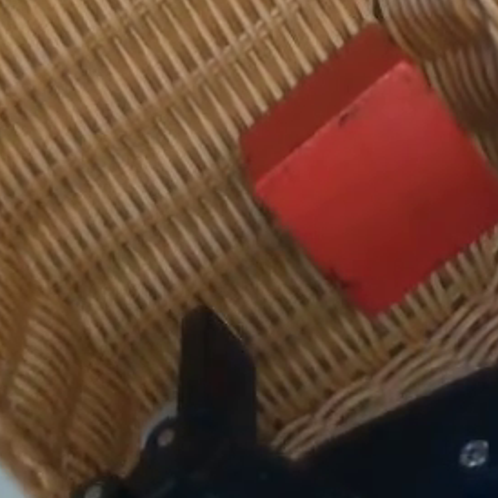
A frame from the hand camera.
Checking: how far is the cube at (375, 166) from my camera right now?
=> 27.5 centimeters
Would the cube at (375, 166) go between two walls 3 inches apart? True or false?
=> true
